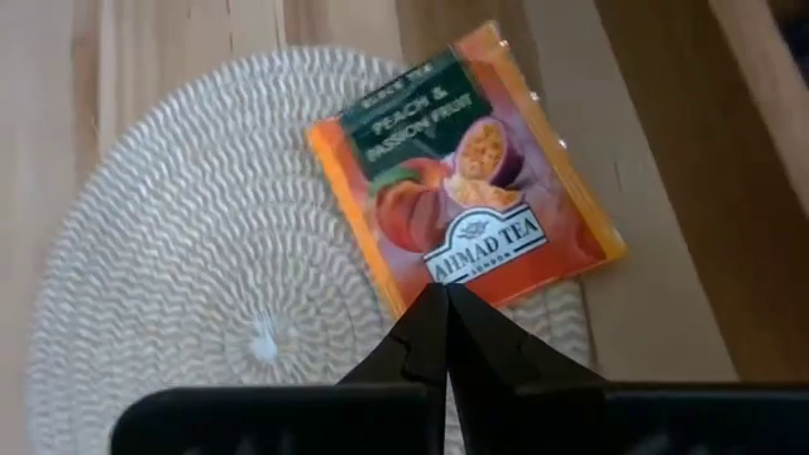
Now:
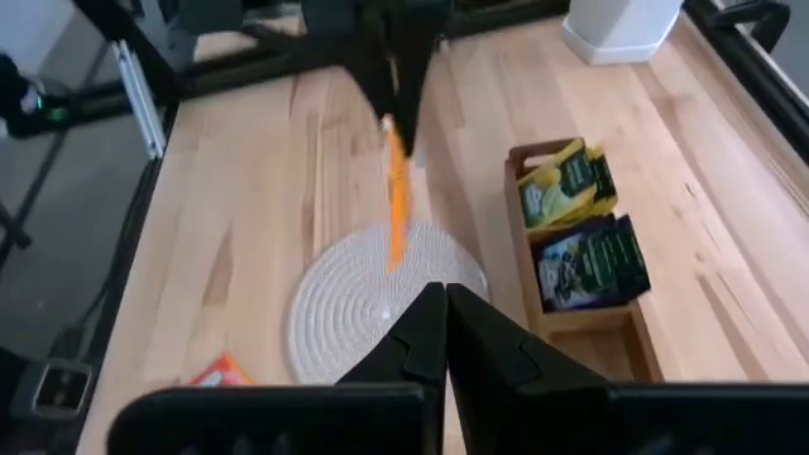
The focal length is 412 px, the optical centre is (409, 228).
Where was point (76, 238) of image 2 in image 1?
out of view
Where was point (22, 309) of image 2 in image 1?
out of view
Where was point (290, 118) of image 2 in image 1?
out of view
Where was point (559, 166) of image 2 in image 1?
out of view
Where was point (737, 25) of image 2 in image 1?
out of view
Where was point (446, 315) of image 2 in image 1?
on the gripper
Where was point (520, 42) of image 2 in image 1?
out of view
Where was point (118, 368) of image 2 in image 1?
out of view
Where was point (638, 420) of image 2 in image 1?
on the gripper
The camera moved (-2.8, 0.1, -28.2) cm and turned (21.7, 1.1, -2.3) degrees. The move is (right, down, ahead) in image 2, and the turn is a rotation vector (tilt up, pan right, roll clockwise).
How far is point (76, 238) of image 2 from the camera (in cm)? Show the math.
In image 1: out of view, so can't triangulate
Depth ≈ 173.8 cm
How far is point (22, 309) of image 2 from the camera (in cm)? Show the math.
In image 1: out of view, so can't triangulate
Depth ≈ 159.9 cm
